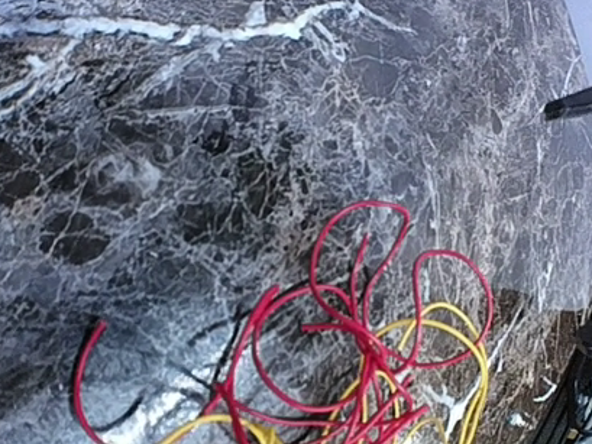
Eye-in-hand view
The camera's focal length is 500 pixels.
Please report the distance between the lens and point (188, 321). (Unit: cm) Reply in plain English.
Point (188, 321) sits 14.9cm from the camera.
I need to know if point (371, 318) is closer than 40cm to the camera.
yes
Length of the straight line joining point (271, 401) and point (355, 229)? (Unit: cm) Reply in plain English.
The 3D distance between point (271, 401) and point (355, 229) comes to 7.6cm.
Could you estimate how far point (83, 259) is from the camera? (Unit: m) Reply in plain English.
From the lens, point (83, 259) is about 0.127m away.
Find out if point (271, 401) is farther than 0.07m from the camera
yes
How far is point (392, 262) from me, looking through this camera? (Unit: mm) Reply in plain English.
The camera sees point (392, 262) at a depth of 217mm.
